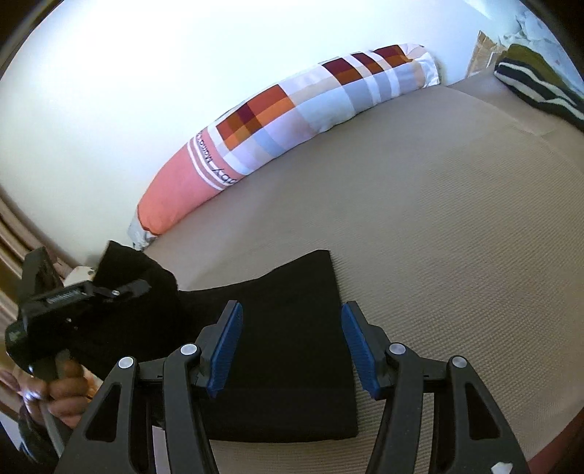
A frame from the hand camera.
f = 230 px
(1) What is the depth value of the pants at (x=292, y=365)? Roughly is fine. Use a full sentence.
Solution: The depth of the pants at (x=292, y=365) is 198 millimeters.
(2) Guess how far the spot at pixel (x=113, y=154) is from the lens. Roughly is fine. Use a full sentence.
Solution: The estimated depth of the spot at pixel (x=113, y=154) from the camera is 492 millimeters.
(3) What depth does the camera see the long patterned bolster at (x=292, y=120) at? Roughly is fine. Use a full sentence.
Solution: The camera depth at the long patterned bolster at (x=292, y=120) is 409 millimeters.
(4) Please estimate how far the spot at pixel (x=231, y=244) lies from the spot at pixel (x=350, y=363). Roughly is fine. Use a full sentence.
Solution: The segment joining the spot at pixel (x=231, y=244) and the spot at pixel (x=350, y=363) has a length of 286 millimeters.
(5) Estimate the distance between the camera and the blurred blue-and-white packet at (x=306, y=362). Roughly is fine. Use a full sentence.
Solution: I can't find the blurred blue-and-white packet in this picture.
